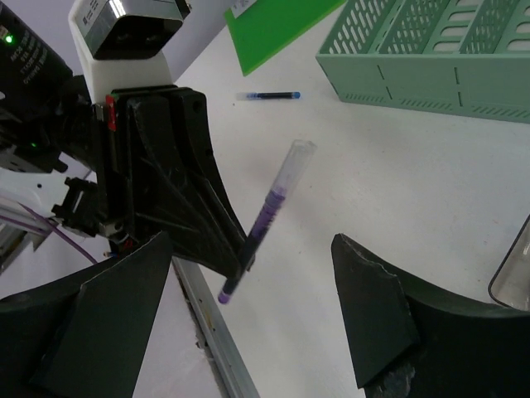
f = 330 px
range to the pen at <276, 195>:
173 mm
fingertip-to-pen at <276, 195> lateral offset:
12 mm to the right
